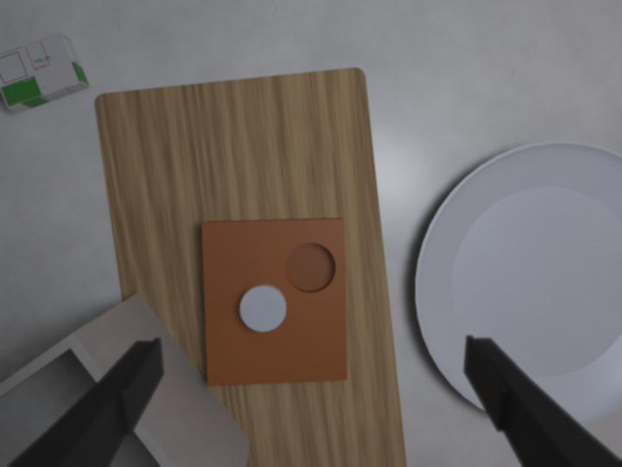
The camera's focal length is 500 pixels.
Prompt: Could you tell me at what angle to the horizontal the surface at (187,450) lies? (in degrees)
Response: 90

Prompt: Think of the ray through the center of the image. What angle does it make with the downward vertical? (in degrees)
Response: 5

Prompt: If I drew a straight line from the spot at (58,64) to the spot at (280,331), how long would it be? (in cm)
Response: 30

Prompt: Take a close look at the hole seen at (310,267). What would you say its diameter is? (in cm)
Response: 5

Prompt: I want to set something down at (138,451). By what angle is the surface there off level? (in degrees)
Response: 0

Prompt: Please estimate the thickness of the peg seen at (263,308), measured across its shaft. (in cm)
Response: 4

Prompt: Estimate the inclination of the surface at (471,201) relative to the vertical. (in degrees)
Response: 66

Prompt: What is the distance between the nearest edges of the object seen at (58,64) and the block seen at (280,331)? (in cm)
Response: 16

